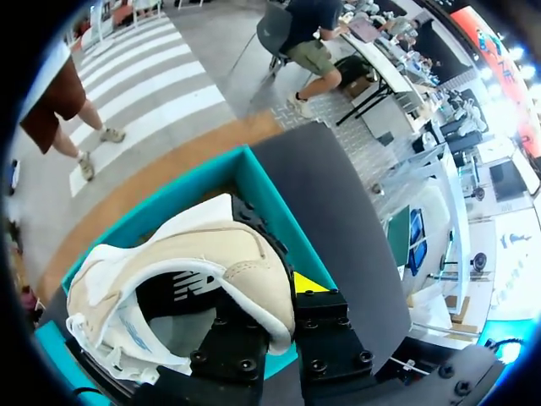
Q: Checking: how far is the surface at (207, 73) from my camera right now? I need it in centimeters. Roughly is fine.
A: 113cm.
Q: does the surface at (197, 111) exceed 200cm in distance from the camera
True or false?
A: False.
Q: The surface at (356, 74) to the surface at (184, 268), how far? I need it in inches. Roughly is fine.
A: 88in.
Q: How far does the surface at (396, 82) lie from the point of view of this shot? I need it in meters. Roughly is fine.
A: 0.93m.
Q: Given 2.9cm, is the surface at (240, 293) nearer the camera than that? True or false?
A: False.
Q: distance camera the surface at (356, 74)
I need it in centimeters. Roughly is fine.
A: 146cm.
